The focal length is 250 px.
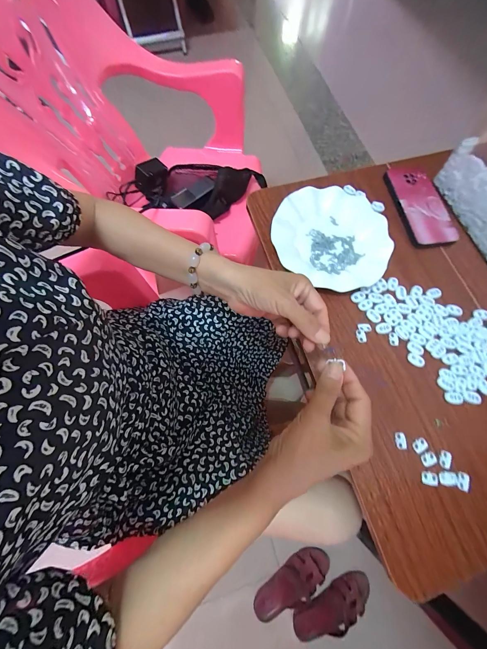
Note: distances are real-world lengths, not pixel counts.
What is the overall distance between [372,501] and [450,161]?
0.545m

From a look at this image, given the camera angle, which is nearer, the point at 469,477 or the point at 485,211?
the point at 469,477

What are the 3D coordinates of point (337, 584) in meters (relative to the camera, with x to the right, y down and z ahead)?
(0.252, 0.692, 0.710)

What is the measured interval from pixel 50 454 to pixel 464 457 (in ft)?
1.503

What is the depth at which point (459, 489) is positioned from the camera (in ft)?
1.048

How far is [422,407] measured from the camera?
34.8cm

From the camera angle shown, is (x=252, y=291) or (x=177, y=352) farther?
(x=177, y=352)

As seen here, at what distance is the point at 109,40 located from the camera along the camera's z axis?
21.05 inches

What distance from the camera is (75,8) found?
1.540ft

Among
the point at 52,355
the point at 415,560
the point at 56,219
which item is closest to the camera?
the point at 52,355

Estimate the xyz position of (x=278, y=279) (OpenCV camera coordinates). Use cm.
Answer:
(3.7, -5.0, 26.9)

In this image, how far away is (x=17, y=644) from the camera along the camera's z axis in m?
0.174

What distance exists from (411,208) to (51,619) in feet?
2.111

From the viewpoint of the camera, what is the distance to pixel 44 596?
20.4 centimetres

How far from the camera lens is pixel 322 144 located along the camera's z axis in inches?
49.77

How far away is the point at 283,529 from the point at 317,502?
6.2cm

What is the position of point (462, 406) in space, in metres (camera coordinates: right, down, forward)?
(0.297, 0.110, 0.349)

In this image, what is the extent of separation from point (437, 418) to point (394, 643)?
76.9 cm

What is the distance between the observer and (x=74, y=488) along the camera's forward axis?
0.220 meters

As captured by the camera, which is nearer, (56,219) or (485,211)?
(56,219)

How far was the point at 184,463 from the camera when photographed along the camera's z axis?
1.317ft

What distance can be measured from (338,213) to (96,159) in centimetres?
57.0

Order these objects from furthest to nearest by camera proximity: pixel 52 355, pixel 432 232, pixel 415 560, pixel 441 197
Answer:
pixel 441 197 > pixel 432 232 > pixel 415 560 > pixel 52 355
